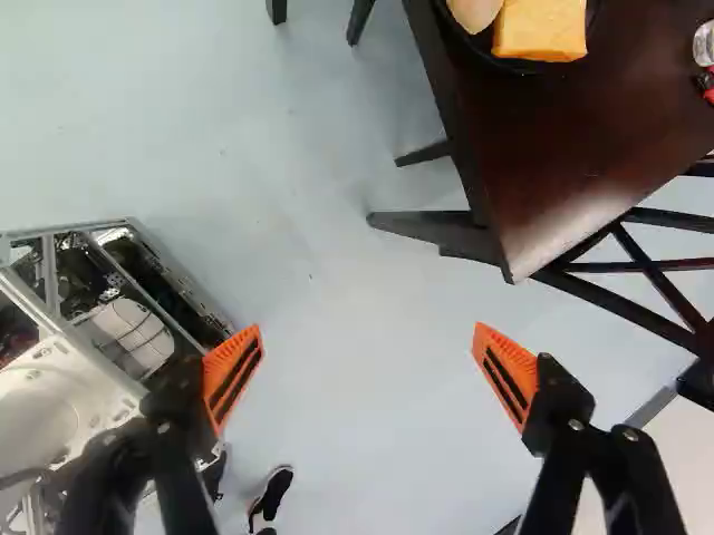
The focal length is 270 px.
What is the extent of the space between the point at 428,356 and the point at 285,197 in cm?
91.7

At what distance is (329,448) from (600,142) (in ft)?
4.558

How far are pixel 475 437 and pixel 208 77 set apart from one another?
6.406ft

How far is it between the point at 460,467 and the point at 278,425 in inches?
42.58

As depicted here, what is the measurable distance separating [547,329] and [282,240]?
140.7 centimetres

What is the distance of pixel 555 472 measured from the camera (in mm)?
89

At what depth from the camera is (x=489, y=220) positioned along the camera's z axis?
350 mm

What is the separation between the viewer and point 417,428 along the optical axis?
1.345 meters

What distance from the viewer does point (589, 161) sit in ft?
1.190

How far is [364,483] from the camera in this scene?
1327 mm

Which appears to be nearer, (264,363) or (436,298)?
(264,363)

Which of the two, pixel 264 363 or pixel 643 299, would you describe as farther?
pixel 643 299

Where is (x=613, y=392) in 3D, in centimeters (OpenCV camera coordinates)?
(165.2, 78.1, 175.8)

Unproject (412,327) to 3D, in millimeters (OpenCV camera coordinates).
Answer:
(195, 220, 1180)

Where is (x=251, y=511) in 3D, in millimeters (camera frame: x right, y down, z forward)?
(-501, 1011, 1133)

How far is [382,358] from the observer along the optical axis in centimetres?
118.0

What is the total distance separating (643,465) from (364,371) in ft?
3.748

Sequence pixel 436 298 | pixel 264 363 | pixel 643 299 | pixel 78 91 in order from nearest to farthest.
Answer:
1. pixel 78 91
2. pixel 264 363
3. pixel 436 298
4. pixel 643 299

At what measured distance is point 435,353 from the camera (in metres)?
1.256

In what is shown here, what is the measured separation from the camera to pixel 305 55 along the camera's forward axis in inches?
32.11

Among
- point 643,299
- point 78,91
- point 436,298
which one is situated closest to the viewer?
point 78,91

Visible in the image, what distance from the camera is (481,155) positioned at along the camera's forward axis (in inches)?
12.41

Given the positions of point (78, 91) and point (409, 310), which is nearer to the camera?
point (78, 91)
